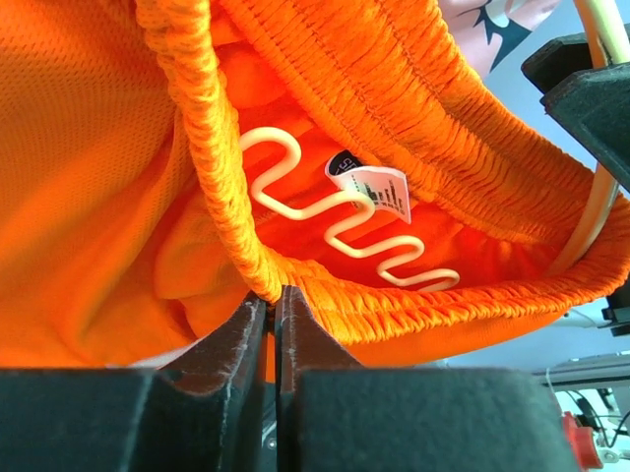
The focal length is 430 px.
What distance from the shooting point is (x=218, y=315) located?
0.182 meters

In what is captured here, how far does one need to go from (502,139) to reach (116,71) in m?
0.138

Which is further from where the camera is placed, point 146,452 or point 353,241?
point 353,241

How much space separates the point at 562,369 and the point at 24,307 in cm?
81.0

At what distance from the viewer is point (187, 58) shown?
0.100 meters

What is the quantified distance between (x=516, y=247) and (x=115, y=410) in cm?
21.6

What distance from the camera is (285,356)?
8.4cm

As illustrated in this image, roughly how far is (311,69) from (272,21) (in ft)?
0.060

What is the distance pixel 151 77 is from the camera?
0.126 meters

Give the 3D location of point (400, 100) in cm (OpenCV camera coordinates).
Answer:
(2.8, -4.5, 14.3)

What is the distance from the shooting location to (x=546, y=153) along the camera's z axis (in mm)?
177

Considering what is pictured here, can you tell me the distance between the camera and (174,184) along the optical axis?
148 mm

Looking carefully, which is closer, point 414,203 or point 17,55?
point 17,55

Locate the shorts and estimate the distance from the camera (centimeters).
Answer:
(25,148), 12.8 centimeters

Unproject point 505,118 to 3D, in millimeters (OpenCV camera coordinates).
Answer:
(70, -43, 160)

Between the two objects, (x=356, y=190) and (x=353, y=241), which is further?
(x=353, y=241)

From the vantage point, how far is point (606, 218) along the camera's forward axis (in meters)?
0.202

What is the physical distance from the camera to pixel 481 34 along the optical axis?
36.7 cm
